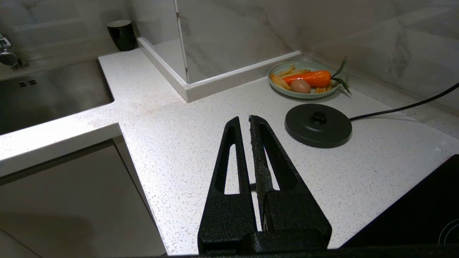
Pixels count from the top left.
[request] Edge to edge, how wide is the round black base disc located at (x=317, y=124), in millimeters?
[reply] Roughly 132mm.
